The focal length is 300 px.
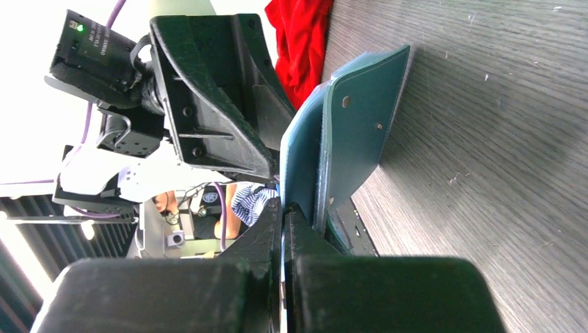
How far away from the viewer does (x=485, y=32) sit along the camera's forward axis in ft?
0.47

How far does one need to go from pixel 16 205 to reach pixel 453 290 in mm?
3520

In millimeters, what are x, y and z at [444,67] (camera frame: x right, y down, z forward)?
(90, -60, 174)

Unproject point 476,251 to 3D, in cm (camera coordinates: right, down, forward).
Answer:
(9.7, 4.2, 15.4)

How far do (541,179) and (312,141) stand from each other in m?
0.09

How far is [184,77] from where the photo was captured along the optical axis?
18.5 cm

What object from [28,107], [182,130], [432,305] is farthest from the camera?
[28,107]

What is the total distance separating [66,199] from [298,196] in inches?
18.38

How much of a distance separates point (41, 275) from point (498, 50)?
12.815ft

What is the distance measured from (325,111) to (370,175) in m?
0.16

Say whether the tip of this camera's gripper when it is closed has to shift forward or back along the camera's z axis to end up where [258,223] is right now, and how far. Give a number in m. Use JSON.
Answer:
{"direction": "back", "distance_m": 0.041}

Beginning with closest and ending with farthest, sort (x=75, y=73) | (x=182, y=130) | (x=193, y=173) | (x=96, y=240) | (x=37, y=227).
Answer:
1. (x=182, y=130)
2. (x=75, y=73)
3. (x=193, y=173)
4. (x=37, y=227)
5. (x=96, y=240)

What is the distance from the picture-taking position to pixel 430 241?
19.3 cm

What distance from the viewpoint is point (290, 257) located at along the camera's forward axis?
0.256ft

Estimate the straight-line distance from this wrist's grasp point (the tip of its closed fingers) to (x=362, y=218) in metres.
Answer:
0.18

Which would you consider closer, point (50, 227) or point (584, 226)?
point (584, 226)

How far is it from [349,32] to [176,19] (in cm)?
19.5

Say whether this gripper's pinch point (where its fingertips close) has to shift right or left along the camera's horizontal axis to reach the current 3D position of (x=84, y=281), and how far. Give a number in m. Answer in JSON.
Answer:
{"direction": "left", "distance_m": 0.019}

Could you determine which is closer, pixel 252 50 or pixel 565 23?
pixel 565 23

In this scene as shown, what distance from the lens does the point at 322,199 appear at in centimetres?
12.9

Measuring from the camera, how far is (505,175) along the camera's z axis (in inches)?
5.33

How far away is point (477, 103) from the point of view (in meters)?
0.15

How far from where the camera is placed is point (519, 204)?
0.13 meters

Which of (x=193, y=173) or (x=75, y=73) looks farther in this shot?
(x=193, y=173)

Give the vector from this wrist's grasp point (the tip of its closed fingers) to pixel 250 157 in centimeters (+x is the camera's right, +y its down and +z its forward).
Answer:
(-2.1, -2.6, 3.7)

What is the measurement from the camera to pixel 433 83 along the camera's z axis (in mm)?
184

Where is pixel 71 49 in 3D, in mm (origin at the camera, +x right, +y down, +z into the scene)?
(-163, -90, 221)
